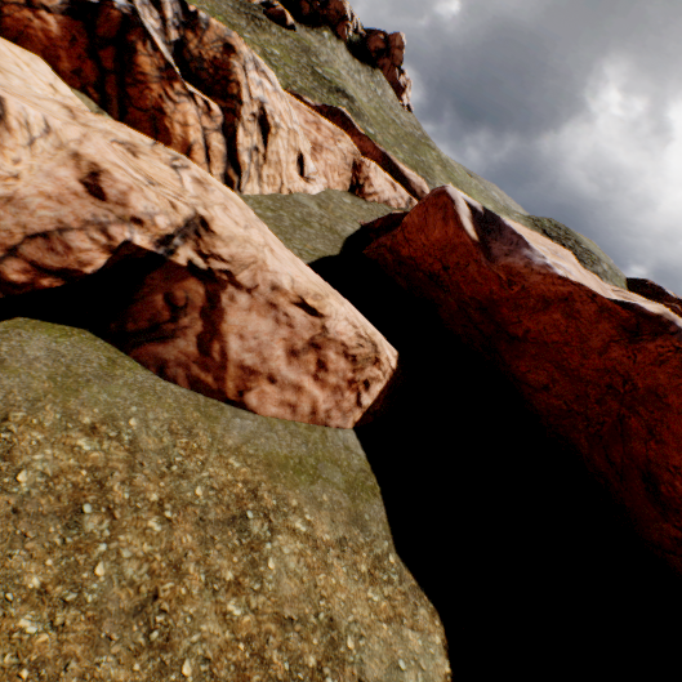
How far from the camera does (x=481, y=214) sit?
61.9 ft

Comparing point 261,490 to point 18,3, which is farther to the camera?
point 18,3

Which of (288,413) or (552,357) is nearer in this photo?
(288,413)

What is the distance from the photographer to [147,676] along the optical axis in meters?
6.44

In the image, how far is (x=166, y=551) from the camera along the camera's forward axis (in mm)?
7836

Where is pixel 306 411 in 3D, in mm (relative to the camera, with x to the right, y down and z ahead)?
(-961, 2032, 11893)

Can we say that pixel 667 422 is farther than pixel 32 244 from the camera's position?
Yes

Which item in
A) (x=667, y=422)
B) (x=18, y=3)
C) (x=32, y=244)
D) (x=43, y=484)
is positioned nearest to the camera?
(x=43, y=484)

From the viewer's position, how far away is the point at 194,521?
845 centimetres

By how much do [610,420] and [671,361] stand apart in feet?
11.2

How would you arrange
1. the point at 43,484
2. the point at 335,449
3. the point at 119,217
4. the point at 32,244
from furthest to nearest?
the point at 335,449 > the point at 119,217 > the point at 32,244 > the point at 43,484

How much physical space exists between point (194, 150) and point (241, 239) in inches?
367

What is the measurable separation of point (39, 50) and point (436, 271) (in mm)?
17877

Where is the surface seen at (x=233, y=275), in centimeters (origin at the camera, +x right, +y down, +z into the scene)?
(-292, -182, 1167)

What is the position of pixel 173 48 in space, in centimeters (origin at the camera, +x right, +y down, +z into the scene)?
(-752, -1326, 1938)

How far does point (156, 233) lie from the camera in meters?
10.6

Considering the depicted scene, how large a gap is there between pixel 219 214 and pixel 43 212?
433 centimetres

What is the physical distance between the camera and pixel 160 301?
10934mm

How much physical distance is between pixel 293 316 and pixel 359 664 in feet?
27.4

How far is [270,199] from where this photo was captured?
74.8ft

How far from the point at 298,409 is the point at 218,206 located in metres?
6.57

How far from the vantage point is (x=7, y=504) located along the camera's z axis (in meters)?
7.21

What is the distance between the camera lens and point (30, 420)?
27.3ft
